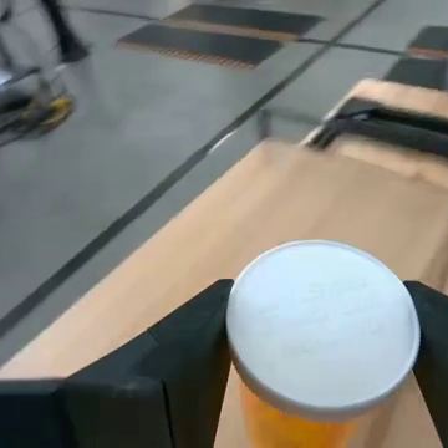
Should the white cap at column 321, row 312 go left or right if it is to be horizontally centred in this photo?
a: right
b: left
b
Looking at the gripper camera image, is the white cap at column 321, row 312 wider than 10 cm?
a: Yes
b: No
b
